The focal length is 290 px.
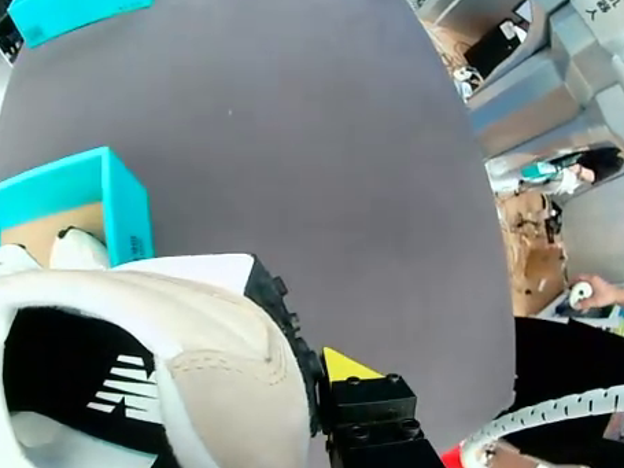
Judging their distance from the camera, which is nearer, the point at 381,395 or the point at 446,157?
the point at 381,395

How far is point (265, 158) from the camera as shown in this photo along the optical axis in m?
0.403

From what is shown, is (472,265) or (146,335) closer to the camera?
(146,335)

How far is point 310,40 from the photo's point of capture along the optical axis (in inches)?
18.20

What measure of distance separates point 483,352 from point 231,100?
65.0 centimetres

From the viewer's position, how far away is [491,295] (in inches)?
19.68

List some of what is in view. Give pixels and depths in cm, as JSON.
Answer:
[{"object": "shoe", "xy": [184, 375], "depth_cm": 5.4}]

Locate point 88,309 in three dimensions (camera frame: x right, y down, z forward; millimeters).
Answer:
(-60, 20, 60)

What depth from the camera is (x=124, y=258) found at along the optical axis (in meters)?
0.224

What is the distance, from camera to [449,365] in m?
0.448

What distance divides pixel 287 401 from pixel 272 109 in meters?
0.428

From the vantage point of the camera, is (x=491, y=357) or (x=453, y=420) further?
(x=491, y=357)

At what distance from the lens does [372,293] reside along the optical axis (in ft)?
1.384

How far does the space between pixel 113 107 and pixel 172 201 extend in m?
0.197

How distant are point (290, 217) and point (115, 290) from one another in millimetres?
340

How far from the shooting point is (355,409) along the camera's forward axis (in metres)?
0.073

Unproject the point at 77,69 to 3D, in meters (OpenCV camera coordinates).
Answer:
(-0.415, -0.301, 0.327)

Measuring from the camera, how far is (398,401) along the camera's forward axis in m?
0.075
